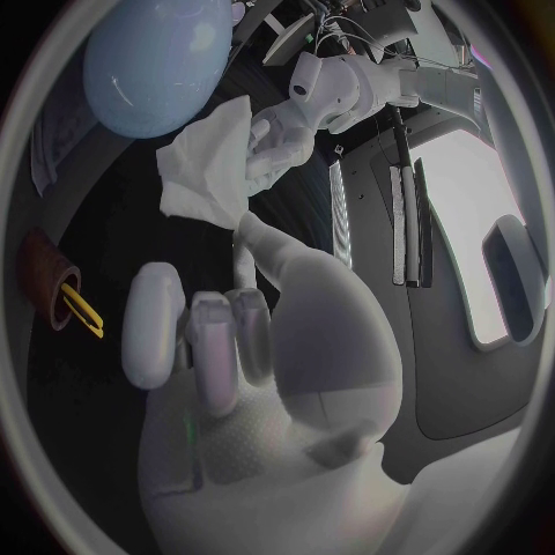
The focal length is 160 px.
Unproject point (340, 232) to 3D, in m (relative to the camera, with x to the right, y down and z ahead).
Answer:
(0.876, -0.462, 1.880)

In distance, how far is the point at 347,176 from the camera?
85.72 inches

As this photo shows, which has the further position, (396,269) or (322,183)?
(322,183)

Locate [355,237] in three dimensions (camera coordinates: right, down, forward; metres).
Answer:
(1.000, -0.387, 1.711)

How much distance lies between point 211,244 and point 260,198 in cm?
47.1

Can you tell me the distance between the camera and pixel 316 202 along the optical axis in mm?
1698

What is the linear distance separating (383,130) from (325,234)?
209.3cm

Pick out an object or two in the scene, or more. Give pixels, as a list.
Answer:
- brown holder [49, 283]

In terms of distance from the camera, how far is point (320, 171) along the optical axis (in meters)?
2.114

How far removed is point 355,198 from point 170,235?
2.205m

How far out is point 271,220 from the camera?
1035 millimetres

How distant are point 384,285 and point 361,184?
1.320 meters

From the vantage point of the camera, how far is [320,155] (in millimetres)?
2357

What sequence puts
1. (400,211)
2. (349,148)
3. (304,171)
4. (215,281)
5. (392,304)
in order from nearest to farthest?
(400,211) < (215,281) < (392,304) < (304,171) < (349,148)

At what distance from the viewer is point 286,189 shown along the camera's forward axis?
1.254 meters

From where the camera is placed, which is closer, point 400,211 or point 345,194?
point 400,211

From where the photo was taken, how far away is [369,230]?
1.591 metres

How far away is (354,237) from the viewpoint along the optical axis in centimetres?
172.0
